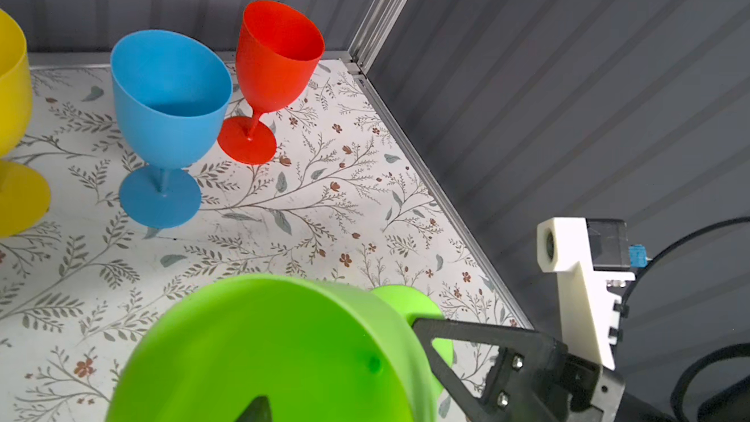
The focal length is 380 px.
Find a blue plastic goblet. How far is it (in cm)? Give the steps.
Location: (173, 82)
Opposite edges: (168, 31), (181, 224)
Size in pixels = sqrt((181 - 168)^2 + (224 - 31)^2) = 193 px
True size: about 18.4 cm
Depth = focal length * true size / size in pixels = 380 * 18.4 / 193 = 36.2 cm
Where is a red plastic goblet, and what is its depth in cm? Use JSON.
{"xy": [286, 61], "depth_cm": 36.7}
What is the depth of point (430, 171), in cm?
74.0
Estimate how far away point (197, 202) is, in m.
0.423
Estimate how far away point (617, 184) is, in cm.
51.7
